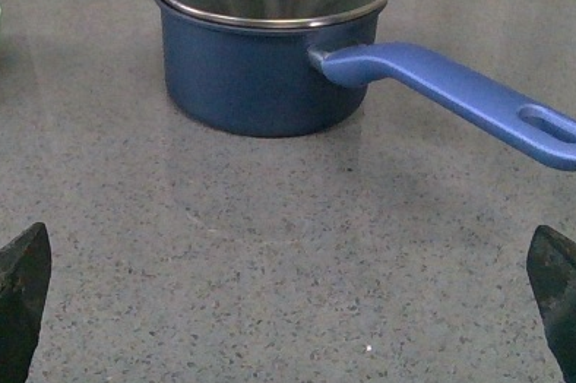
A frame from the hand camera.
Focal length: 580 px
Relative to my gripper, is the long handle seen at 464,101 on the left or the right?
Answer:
Going by the photo, right.
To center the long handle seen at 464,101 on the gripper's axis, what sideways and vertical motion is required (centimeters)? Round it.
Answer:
Move 10 centimeters to the right and 6 centimeters down.
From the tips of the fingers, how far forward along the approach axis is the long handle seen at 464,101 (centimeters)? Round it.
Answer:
The long handle seen at 464,101 is 15 centimeters ahead.
